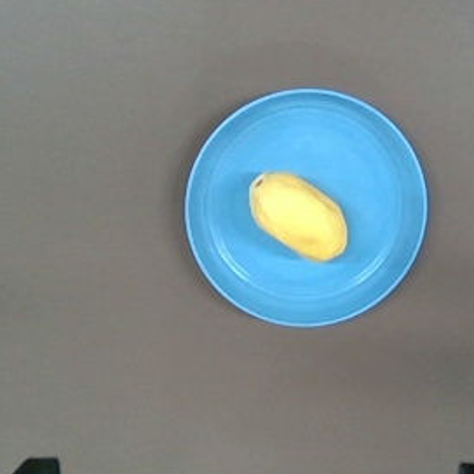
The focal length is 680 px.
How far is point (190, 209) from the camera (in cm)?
55.3
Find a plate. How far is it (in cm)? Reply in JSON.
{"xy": [323, 135], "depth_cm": 55.7}
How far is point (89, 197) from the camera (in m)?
0.564
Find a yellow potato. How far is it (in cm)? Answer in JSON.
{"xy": [291, 208], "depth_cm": 51.5}
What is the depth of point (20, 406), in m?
0.600
